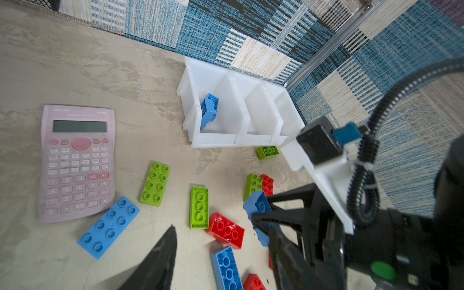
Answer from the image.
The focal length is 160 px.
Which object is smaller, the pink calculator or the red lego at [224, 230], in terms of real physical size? The red lego
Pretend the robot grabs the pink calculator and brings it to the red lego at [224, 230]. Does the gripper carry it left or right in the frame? Right
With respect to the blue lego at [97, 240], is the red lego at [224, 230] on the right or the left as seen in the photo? Right
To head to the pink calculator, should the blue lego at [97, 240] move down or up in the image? Up
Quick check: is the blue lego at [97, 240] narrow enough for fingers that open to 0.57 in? No
